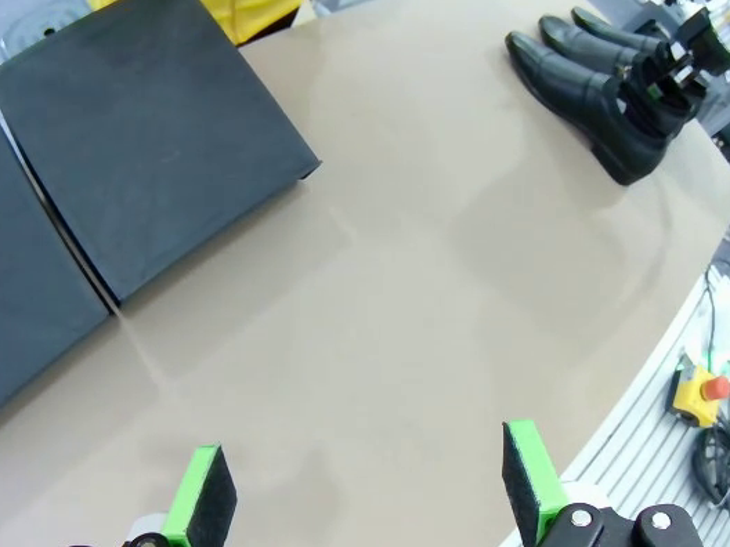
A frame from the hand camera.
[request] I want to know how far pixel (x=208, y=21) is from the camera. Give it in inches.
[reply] 16.6 inches
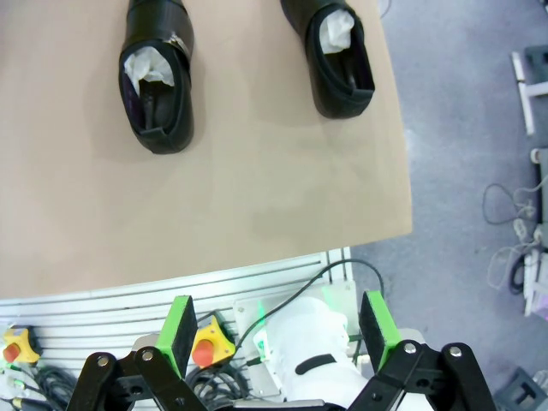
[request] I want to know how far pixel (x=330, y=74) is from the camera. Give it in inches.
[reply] 12.4 inches
